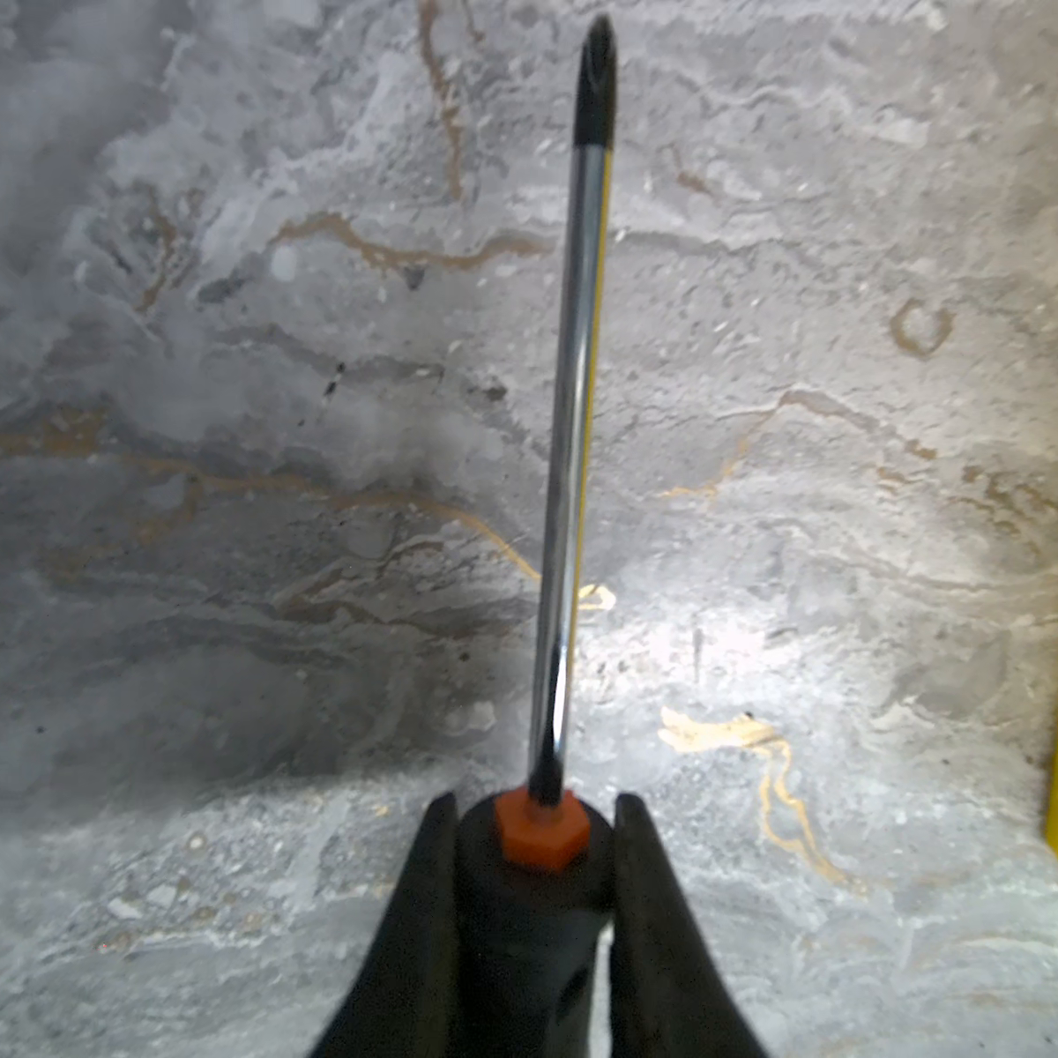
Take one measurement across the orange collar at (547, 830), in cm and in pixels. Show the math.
Physical size ≈ 1.2 cm
Endpoints: (498, 830), (589, 830)
Size in the image = 589 - 498 = 91 px
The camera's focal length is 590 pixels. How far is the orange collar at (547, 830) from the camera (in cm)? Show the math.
Distance from the camera = focal length · physical size / size in the image = 590 · 1.2 / 91 = 7.8 cm
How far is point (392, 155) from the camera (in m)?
0.100
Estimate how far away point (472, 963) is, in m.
0.066
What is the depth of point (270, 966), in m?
0.121
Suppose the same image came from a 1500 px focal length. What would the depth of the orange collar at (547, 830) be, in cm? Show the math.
Distance from the camera = focal length · physical size / size in the image = 1500 · 1.2 / 91 = 19.8 cm
